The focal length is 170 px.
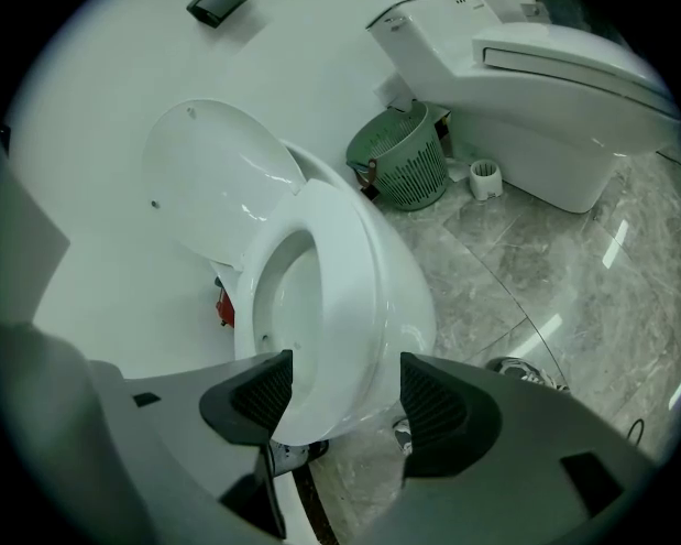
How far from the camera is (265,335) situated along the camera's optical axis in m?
0.38

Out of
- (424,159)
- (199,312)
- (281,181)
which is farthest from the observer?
(199,312)

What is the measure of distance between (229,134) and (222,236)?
0.25m

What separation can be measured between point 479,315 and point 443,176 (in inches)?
19.67

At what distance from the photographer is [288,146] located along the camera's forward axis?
29.1cm

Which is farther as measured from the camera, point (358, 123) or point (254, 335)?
point (358, 123)

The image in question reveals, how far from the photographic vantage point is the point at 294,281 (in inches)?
17.48

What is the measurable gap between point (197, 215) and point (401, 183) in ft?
2.02

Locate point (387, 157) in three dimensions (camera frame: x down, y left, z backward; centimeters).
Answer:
(-32.9, -13.5, -41.2)

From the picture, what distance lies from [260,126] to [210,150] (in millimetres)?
128

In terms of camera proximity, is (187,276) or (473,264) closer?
(473,264)

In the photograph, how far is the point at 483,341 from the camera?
1.139ft

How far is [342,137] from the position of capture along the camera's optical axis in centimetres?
58.6

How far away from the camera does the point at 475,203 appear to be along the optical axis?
471 millimetres

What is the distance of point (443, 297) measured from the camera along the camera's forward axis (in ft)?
1.52

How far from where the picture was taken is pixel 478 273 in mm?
415

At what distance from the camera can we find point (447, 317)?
17.22 inches

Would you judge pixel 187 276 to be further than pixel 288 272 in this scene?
Yes

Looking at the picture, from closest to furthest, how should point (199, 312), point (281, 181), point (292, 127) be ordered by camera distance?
point (281, 181), point (292, 127), point (199, 312)

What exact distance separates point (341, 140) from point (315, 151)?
0.403 feet

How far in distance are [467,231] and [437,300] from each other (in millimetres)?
255

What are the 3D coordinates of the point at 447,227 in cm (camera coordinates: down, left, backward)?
(-16.2, -38.3, -52.6)

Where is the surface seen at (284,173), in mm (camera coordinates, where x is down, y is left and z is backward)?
(-214, 122, -319)
